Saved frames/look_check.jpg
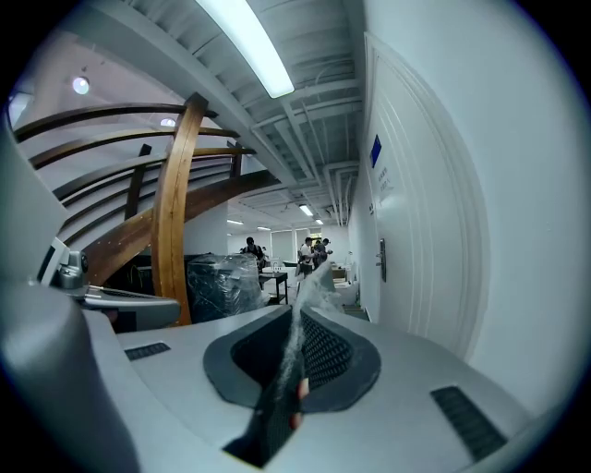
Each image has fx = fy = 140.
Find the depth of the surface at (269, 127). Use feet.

about 4.7 feet

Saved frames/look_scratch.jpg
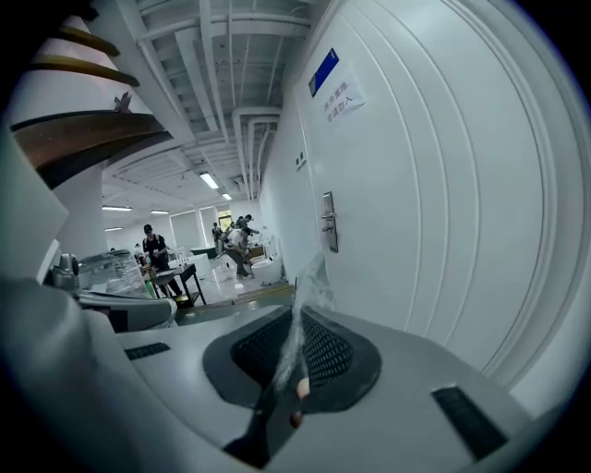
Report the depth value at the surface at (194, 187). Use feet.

about 11.3 feet

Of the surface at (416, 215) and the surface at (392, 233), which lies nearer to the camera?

the surface at (416, 215)

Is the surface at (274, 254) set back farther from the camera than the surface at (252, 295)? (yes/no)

yes

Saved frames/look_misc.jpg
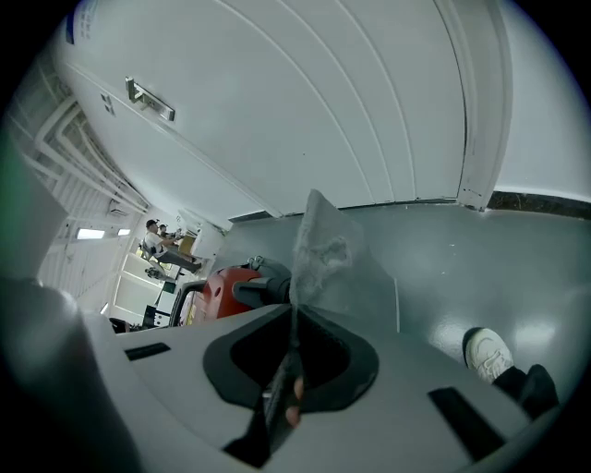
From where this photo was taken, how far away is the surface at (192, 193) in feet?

about 3.9 feet

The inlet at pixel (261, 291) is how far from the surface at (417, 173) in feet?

about 1.7 feet

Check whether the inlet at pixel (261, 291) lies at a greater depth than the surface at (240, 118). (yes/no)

no

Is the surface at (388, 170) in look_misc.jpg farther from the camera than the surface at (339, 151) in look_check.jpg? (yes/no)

no

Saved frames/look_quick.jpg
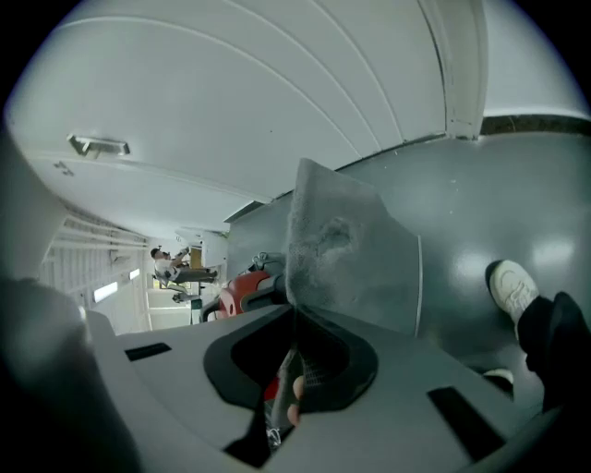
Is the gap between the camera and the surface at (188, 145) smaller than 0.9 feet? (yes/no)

no

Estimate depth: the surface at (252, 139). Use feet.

about 1.3 feet

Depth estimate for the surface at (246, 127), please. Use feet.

about 1.1 feet

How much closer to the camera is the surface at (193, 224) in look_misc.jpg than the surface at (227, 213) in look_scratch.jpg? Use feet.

5.9 feet

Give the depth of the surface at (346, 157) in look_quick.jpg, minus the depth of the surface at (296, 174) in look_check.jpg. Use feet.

-6.5 feet

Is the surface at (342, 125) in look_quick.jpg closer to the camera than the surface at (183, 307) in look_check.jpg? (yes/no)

yes

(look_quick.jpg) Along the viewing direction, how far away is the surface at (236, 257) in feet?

about 4.6 feet

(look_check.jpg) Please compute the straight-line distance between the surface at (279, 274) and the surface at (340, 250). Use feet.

about 8.1 feet

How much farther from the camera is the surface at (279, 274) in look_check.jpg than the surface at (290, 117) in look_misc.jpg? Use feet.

8.7 feet

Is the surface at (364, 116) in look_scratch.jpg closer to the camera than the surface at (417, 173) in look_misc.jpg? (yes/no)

no

